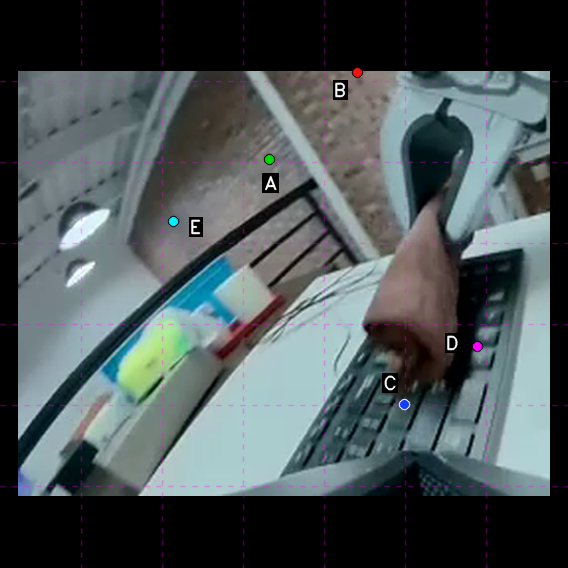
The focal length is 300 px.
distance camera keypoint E 449.7 centimetres.
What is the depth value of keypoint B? 166.4 centimetres.
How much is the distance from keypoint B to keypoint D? 205.6 centimetres.
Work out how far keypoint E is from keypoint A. 236.1 centimetres.
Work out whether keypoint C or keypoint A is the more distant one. Keypoint A.
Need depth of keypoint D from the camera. 15.1 centimetres.
